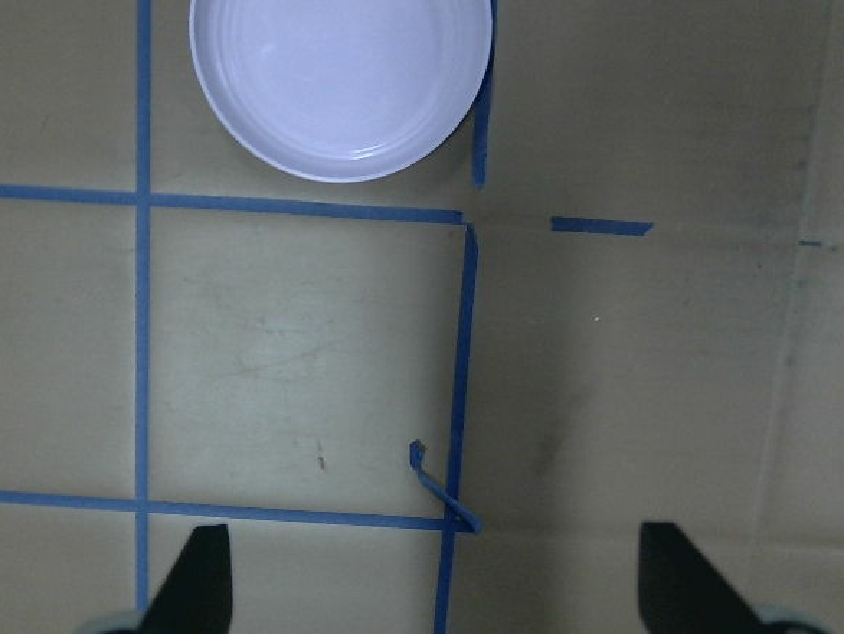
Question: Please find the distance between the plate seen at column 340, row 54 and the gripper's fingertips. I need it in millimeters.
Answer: 384

